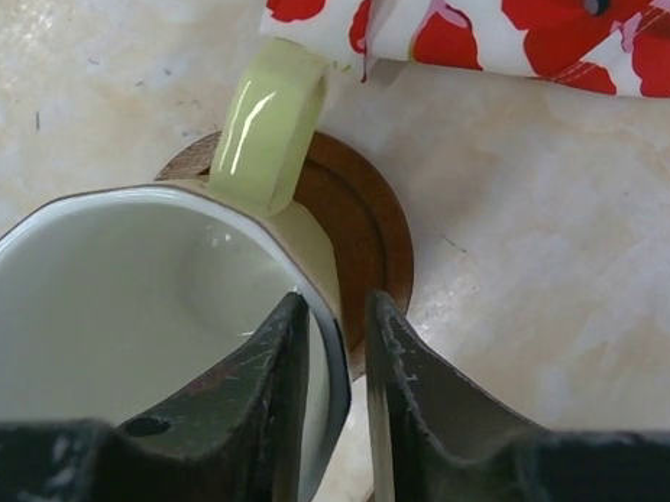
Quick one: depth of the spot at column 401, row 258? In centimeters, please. I'd say 23.5 cm.
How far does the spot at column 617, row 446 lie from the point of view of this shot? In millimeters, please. The spot at column 617, row 446 sits about 34 mm away.
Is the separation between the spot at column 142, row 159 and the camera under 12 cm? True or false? False
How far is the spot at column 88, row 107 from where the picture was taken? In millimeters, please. 244 mm from the camera.
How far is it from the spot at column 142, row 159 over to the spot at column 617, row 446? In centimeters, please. They're about 23.6 cm apart.
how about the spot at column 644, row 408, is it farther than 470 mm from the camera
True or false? False
